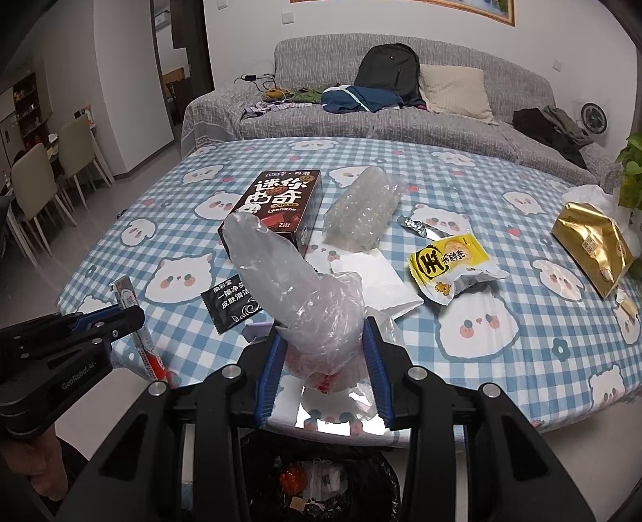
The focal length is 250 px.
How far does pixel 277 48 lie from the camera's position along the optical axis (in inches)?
47.56

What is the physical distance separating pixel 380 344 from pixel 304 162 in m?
0.449

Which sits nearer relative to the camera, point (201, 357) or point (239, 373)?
point (239, 373)

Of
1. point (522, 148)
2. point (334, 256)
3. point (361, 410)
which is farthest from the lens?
point (522, 148)

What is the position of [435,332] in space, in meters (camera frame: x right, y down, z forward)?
(0.106, 0.066, 0.209)

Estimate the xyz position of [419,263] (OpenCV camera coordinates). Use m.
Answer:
(0.104, 0.002, 0.254)

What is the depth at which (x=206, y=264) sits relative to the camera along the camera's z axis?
0.954 ft

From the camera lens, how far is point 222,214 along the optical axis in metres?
0.365

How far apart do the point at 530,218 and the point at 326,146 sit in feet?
1.487

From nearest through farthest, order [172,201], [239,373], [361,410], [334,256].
[239,373] → [361,410] → [334,256] → [172,201]

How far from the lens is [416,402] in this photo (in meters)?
0.062

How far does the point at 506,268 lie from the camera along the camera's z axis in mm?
254

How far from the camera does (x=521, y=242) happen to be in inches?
11.20

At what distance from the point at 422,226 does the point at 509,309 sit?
0.154m

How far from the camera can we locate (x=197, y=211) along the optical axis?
38.0 centimetres

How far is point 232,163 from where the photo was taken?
1.677 feet

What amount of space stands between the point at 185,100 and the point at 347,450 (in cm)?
437.1

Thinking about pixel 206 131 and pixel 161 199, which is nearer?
pixel 161 199

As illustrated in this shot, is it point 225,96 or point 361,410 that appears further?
point 225,96

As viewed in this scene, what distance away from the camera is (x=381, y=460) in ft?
0.903

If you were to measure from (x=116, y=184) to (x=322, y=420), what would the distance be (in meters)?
3.066

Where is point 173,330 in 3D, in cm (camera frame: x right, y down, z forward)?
(-15.6, 7.2, 22.6)

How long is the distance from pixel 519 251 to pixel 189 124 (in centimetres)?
134.9
